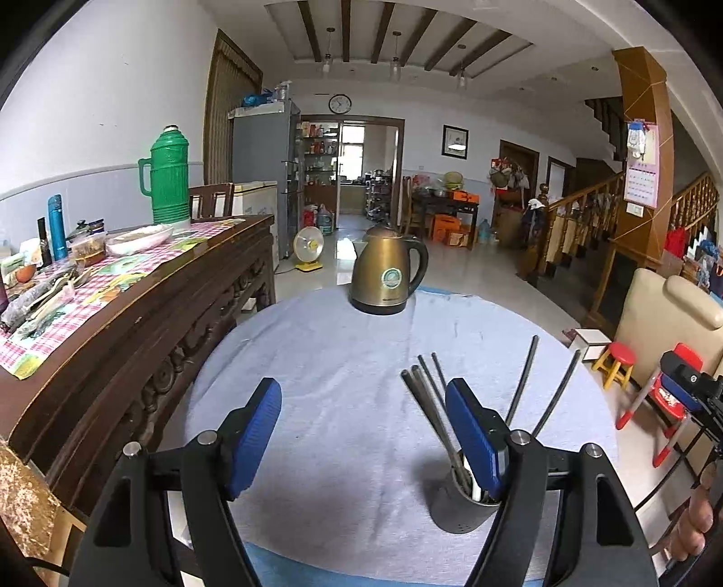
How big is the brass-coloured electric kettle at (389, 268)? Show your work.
Real size: about 21.3 cm
Opposite edges: (372, 313), (402, 235)
Size in pixels = sqrt((402 - 372)^2 + (313 - 235)^2) = 84 px
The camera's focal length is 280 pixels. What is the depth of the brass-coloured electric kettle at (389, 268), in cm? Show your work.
Distance = focal length * real size / size in pixels = 280 * 21.3 / 84 = 71.0 cm
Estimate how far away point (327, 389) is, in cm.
46.3
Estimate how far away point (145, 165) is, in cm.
57.4
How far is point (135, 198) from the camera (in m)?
1.150
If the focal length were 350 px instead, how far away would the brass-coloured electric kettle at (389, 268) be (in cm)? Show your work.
Distance = focal length * real size / size in pixels = 350 * 21.3 / 84 = 88.8 cm
